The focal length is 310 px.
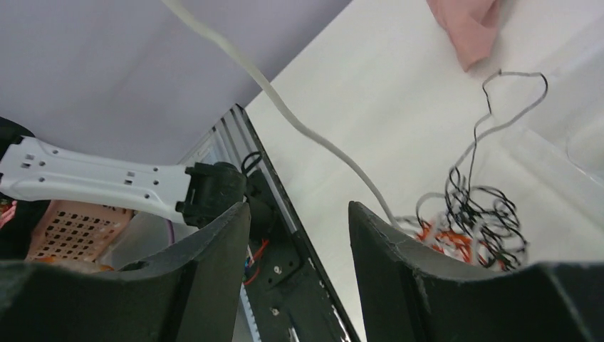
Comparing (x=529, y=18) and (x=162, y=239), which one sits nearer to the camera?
(x=529, y=18)

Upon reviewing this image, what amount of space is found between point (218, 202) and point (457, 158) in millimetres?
283

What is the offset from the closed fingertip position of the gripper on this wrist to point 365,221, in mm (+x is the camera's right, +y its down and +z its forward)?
(25, 1, -37)

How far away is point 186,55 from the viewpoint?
58.0cm

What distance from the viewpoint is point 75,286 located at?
0.040 m

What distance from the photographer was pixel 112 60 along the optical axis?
1.760 ft

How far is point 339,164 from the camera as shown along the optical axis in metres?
0.449

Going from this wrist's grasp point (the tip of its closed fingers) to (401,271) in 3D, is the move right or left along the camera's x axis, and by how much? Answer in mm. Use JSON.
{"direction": "right", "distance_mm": 25}

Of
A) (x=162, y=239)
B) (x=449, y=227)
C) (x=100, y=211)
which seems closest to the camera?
(x=449, y=227)

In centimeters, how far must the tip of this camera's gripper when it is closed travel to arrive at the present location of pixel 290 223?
30.9

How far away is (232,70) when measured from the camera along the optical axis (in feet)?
2.083

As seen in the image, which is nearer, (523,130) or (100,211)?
(523,130)

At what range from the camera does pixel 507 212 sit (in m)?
0.302

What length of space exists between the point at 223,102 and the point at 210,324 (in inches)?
25.11

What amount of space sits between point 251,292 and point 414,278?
417 mm

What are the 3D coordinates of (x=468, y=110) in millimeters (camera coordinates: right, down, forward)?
(202, -74, 368)

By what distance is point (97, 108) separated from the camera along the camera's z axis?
580 millimetres

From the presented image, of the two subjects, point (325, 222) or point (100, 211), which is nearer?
point (325, 222)

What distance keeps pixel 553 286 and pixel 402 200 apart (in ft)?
1.154

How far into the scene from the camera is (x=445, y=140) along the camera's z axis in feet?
1.212

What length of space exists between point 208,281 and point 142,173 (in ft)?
1.055

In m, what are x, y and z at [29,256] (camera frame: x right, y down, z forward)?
(-0.573, 0.178, 0.645)

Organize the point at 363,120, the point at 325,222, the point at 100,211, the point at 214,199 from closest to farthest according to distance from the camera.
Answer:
1. the point at 214,199
2. the point at 325,222
3. the point at 363,120
4. the point at 100,211

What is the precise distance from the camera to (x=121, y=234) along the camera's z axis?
0.742 m

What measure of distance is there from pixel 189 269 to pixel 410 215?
326 millimetres

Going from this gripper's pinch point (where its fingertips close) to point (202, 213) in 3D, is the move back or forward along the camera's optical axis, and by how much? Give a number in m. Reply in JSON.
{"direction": "forward", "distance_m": 0.206}

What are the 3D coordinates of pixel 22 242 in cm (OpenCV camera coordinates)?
(-56.1, 14.2, 61.6)
